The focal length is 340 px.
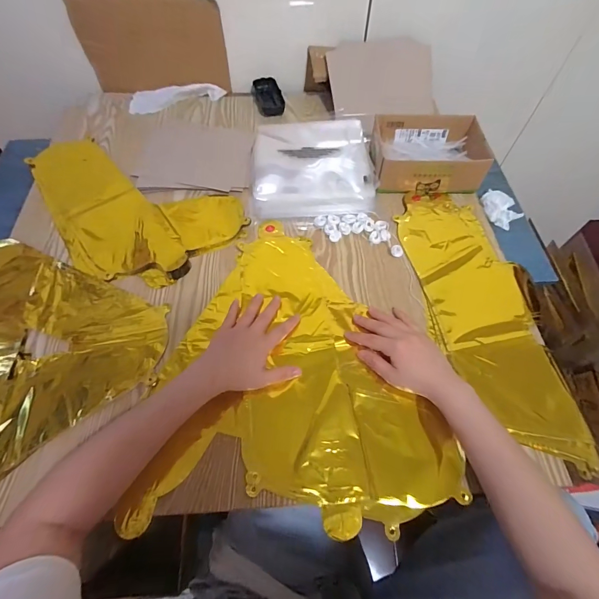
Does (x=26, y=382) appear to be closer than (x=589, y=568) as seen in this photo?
No

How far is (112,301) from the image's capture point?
1.638 ft

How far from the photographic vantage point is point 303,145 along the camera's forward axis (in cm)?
65.3

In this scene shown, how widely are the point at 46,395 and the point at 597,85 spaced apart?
5.543 feet

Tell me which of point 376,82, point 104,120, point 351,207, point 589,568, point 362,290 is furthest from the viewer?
point 376,82

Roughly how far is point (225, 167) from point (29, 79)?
2.490ft

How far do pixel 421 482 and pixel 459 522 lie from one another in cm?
12.5

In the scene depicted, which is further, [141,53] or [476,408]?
[141,53]

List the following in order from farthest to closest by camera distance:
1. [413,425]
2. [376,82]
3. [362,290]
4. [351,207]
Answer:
[376,82] → [351,207] → [362,290] → [413,425]

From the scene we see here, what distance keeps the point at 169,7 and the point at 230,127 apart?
23.7 centimetres

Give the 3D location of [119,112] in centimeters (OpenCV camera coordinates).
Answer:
(-38.4, -40.0, 72.2)

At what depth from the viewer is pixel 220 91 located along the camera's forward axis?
2.427ft

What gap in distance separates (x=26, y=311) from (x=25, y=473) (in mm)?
224

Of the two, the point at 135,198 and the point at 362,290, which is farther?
the point at 135,198

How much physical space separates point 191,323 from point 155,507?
0.223 m

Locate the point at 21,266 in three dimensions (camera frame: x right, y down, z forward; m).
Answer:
(-0.429, -0.051, 0.522)

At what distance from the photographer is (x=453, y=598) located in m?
0.411

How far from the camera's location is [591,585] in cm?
28.6

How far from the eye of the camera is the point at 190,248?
1.764ft

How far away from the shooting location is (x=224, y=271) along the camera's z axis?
529 mm

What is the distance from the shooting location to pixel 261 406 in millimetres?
422

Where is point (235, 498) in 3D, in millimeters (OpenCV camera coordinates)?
(-71, 221, 375)

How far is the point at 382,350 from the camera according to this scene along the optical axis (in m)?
0.437
